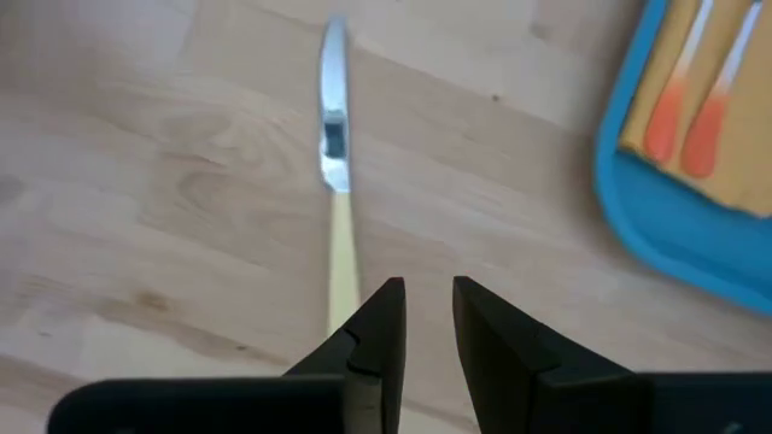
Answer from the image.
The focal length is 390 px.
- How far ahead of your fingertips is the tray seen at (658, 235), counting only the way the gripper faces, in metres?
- 0.133 m.
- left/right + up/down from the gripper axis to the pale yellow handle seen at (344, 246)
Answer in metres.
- Left by 0.037 m and down by 0.038 m.
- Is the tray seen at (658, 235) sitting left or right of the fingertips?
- Right.
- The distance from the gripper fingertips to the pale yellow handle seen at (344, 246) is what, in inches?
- 5.0 in.
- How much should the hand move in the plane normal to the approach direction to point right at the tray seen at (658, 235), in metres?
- Right by 0.160 m and down by 0.037 m.
